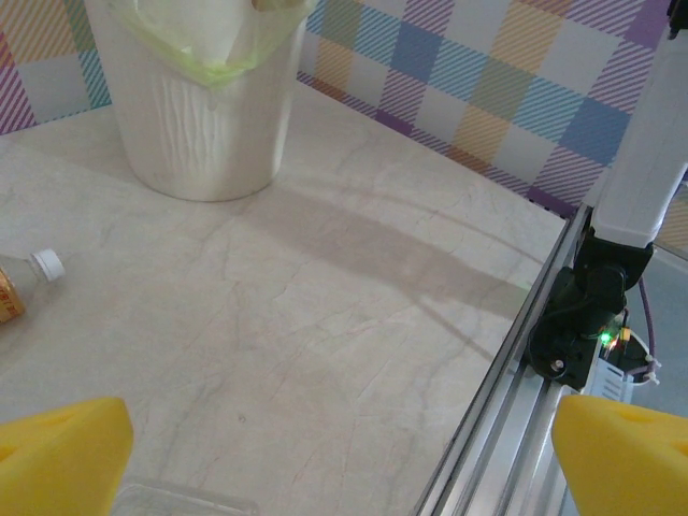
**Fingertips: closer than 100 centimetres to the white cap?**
yep

